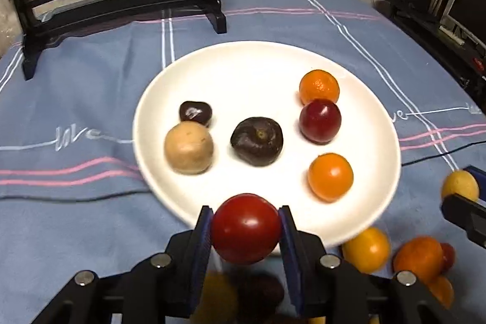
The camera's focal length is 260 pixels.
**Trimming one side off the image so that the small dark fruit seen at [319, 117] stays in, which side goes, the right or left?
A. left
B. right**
A

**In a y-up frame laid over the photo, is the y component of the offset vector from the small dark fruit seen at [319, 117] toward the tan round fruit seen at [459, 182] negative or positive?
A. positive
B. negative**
B

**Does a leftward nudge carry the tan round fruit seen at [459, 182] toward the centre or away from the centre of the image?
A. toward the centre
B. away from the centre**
A

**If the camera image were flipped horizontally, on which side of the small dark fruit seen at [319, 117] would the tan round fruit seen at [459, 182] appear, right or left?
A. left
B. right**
A

